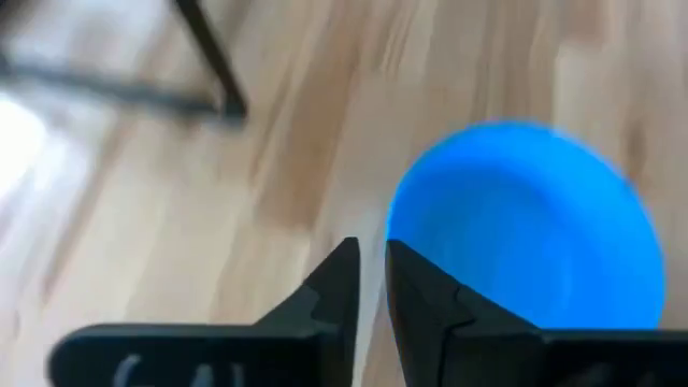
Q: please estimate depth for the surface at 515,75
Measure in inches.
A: 8.8 in.
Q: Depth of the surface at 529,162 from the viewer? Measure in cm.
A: 18.2 cm.
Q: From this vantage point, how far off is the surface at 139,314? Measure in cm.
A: 18.3 cm.
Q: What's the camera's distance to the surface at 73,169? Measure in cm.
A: 21.1 cm.
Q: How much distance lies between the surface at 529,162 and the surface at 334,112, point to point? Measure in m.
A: 0.115 m.
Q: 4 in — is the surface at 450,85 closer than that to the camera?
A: No.
